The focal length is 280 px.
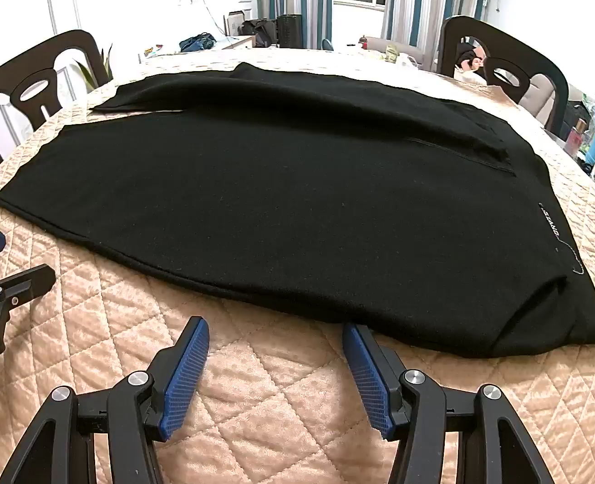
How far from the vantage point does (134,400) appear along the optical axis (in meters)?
0.058

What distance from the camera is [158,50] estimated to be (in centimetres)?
133.5

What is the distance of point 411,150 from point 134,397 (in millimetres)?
230

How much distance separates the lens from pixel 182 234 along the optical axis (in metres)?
0.136

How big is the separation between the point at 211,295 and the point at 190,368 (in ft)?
0.127

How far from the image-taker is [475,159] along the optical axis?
20.9 cm

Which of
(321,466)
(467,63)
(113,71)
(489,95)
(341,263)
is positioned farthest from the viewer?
(467,63)

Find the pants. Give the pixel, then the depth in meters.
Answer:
(298, 220), 0.145 meters

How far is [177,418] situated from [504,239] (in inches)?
7.71

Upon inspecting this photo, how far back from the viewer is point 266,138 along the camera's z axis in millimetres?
200

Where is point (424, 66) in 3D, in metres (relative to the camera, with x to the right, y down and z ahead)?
(1.730, -2.309, 2.888)

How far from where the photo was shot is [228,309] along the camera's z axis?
0.383 ft

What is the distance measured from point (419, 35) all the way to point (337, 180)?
431.9 cm

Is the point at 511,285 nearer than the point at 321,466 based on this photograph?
No

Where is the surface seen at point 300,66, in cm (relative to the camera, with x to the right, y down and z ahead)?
(1.0, -28.6, 39.1)

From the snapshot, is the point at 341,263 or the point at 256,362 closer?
the point at 256,362

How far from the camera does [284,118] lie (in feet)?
0.738

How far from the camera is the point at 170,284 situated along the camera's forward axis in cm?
12.1
